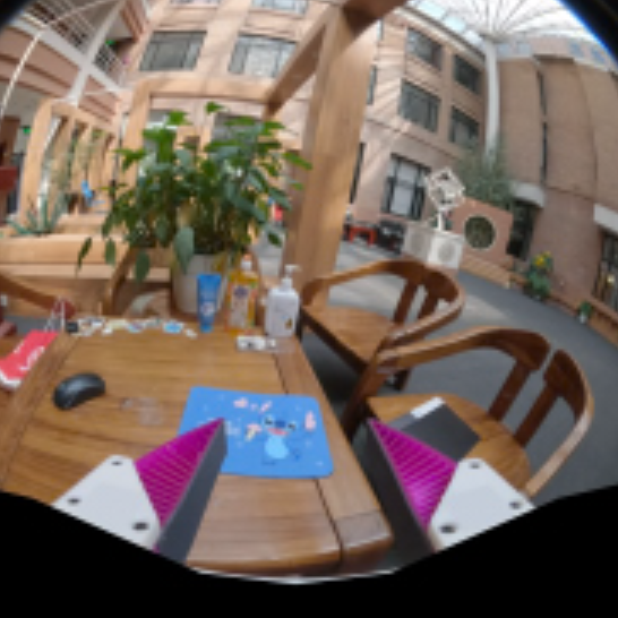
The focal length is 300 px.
The z-distance from the camera to pixel (259, 551) is 276mm.
From the lens, pixel (246, 371) is about 561mm away.
From pixel (205, 365) to pixel (222, 341) it is 81mm.
The direct distance between pixel (212, 382) and pixel (164, 375) works out to 98mm.
The depth of pixel (222, 334) is 647mm.
By my estimate, pixel (205, 365) is 558mm from the camera.
Looking through the camera, pixel (212, 382) is about 523mm away.
